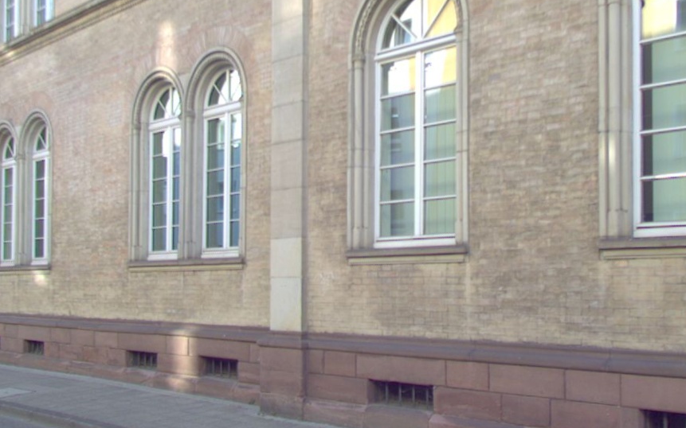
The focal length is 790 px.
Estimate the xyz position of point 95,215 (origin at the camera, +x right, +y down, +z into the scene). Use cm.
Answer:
(-397, 3, 1281)

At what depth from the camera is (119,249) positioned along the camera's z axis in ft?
40.2

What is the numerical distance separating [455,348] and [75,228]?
815cm

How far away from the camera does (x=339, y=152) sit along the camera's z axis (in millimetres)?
8620

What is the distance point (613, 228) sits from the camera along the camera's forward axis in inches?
252

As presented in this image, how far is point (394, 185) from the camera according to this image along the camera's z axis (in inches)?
351

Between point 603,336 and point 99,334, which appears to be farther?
point 99,334

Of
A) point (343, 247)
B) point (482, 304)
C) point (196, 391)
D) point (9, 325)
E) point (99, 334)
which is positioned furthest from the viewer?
point (9, 325)

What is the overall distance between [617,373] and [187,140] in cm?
695

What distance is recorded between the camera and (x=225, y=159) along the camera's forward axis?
10867 mm

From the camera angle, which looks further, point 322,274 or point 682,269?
point 322,274

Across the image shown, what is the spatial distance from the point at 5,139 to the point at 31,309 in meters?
3.63

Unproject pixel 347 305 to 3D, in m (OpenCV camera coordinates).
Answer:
(0.05, 0.94, 8.39)

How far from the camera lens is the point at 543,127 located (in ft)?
22.6

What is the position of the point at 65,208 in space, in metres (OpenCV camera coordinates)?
(-4.70, -0.09, 13.52)

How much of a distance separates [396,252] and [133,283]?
548 cm

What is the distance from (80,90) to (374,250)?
7.43m

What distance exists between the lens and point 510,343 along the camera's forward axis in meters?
6.98

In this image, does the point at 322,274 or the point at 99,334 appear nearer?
the point at 322,274

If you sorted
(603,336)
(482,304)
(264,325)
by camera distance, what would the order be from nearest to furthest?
1. (603,336)
2. (482,304)
3. (264,325)

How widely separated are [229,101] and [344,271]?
3587 mm

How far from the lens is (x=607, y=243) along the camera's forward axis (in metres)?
6.34

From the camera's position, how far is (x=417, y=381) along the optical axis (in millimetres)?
7534
